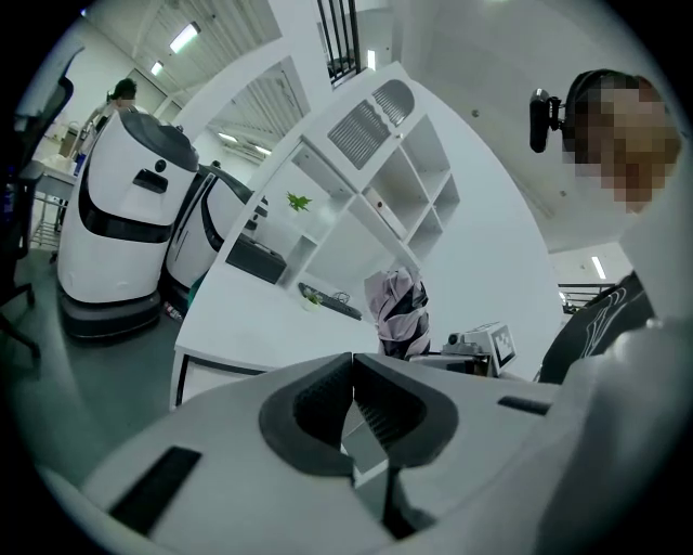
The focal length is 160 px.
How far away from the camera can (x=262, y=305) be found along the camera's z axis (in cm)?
44.4

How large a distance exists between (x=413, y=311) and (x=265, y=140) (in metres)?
4.797

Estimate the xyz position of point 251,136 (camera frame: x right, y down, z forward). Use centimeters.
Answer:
(-241.7, -351.0, 301.3)

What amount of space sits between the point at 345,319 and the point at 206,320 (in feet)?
2.233

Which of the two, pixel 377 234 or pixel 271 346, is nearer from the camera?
pixel 271 346

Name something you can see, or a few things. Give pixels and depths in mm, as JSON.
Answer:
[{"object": "umbrella", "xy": [397, 313], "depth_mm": 184}]

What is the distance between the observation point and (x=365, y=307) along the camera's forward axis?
1.183 metres

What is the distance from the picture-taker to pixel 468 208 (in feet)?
3.737

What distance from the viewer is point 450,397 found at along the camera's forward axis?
0.051 meters

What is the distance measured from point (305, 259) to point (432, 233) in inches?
35.40

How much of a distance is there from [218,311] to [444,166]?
1303mm

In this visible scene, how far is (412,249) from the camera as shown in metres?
1.105

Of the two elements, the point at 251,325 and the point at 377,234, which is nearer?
the point at 251,325

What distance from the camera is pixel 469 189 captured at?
1152mm

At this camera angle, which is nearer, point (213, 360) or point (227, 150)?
point (213, 360)

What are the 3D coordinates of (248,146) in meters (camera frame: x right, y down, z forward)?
(-2.777, -3.598, 3.454)

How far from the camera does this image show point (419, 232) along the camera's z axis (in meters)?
1.113

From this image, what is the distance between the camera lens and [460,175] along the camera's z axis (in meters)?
1.176
